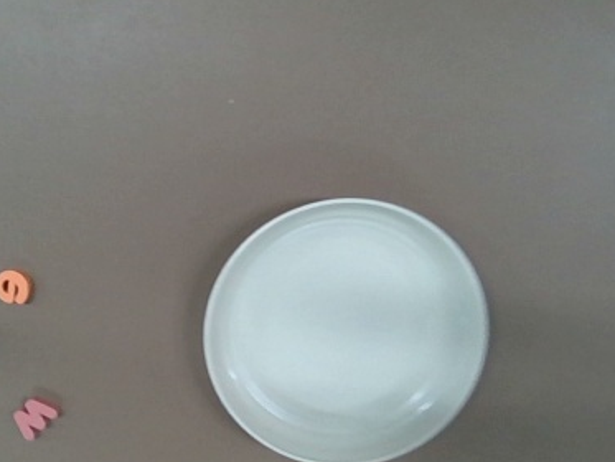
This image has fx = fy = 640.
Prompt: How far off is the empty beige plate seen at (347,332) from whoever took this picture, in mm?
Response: It's about 470 millimeters away.

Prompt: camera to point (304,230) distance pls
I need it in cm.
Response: The camera is 45.3 centimeters from point (304,230).

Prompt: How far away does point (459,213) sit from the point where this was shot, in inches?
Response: Approximately 18.3 inches.

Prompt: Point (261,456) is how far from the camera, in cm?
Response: Somewhere near 48.6 centimeters.

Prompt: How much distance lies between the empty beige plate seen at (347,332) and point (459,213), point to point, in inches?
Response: Estimated: 4.6 inches.

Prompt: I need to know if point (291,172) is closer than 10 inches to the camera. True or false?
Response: False.

